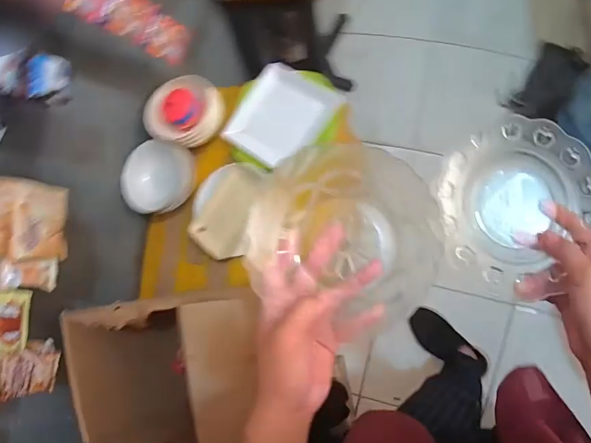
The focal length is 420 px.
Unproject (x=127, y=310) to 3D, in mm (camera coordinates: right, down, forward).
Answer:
(-247, 119, 571)

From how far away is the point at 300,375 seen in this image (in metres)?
0.28

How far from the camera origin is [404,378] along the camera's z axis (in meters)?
1.17

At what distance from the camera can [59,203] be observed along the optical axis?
59.8 centimetres

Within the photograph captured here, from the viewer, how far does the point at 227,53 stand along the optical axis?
1.18 metres

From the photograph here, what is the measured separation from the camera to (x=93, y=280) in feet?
3.09

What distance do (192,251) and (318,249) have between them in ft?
2.21

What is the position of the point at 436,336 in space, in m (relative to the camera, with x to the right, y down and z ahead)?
(0.417, 0.335, 1.167)

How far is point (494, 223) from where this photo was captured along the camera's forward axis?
32.3 centimetres

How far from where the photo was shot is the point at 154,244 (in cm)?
104.7

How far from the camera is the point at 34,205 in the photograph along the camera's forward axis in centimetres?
55.3

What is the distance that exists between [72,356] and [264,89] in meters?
0.66

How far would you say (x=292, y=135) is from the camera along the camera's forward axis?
0.88 m

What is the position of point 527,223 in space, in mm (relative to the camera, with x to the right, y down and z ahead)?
(196, -5, 323)
